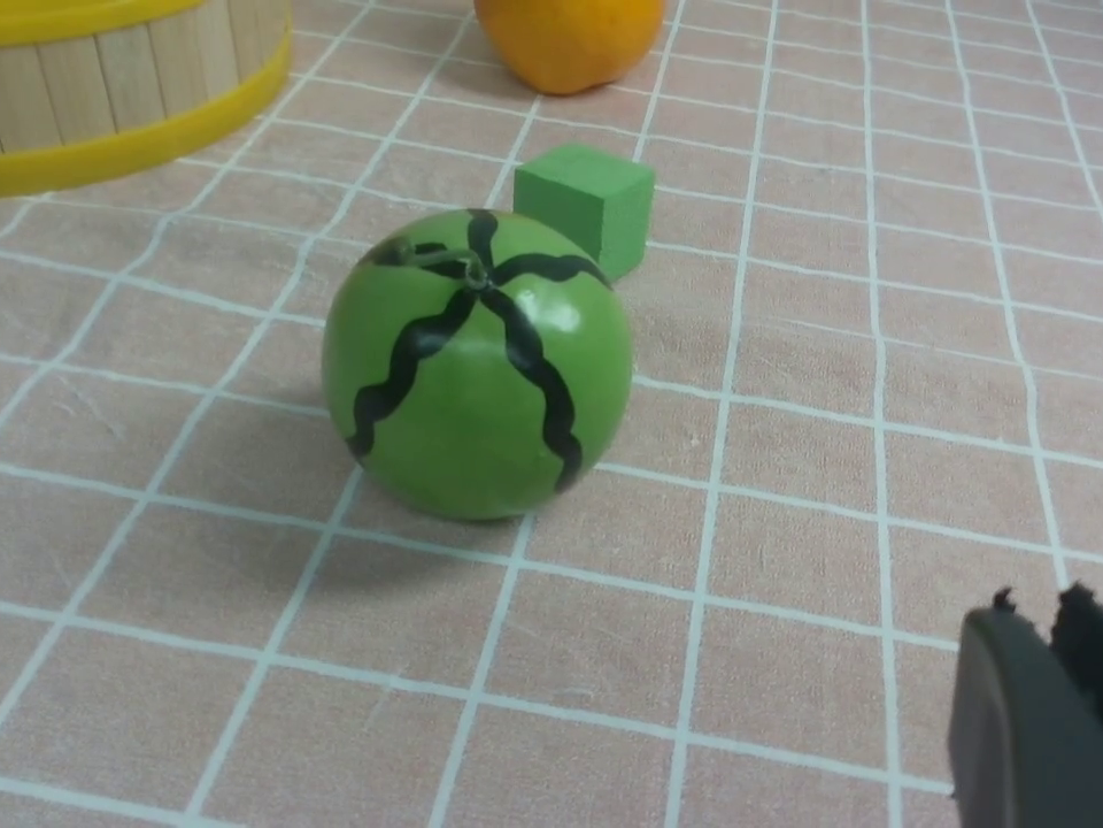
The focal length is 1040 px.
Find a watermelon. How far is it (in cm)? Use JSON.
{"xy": [477, 363], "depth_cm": 22.5}
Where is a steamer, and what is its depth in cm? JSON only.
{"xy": [44, 105], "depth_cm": 34.9}
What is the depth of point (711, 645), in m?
0.256
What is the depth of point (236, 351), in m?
0.315
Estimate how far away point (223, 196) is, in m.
0.374
